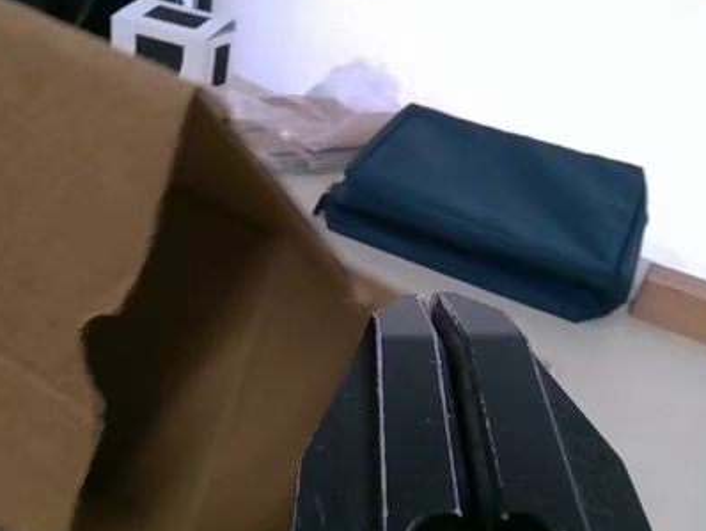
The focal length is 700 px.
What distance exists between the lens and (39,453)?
133 mm

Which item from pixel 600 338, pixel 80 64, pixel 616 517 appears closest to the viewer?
pixel 616 517

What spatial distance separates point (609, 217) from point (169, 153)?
456 millimetres

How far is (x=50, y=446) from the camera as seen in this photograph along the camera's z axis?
132mm

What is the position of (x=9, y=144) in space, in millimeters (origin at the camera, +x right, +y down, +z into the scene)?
(-63, -22, 125)

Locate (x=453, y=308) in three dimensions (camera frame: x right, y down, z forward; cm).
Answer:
(1.2, 0.5, 8.5)

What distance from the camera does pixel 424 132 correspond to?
58.3 centimetres

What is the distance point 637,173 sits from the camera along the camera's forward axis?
57.2cm

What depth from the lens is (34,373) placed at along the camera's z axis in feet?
0.437

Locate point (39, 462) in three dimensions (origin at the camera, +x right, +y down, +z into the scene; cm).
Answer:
(-6.2, 3.9, 13.3)

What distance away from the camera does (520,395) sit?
0.070 m

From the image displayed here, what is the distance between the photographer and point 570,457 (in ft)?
0.215

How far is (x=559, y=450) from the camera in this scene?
6.6 centimetres

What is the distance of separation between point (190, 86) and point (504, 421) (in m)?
0.069

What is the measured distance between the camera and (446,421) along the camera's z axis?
0.067 m

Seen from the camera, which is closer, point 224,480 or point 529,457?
point 529,457

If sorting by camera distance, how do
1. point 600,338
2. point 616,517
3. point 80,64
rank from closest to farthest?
point 616,517, point 80,64, point 600,338

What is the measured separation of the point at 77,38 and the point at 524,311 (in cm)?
42.4

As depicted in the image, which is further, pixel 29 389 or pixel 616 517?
pixel 29 389

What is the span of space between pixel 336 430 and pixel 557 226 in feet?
1.499

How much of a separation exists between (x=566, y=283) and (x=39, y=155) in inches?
16.24

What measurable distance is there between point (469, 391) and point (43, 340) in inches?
3.69

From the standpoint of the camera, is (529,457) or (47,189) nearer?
(529,457)
